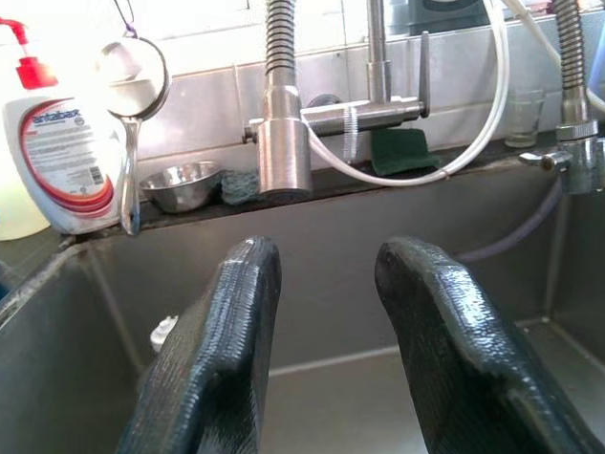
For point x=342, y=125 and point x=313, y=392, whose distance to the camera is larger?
Point x=313, y=392.
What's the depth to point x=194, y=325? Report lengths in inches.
About 2.4 inches.
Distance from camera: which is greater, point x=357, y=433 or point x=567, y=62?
Point x=357, y=433.
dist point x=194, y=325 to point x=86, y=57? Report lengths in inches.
About 16.0 inches.
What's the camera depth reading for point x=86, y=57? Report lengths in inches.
About 14.5 inches.
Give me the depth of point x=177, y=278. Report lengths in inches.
About 16.0 inches.
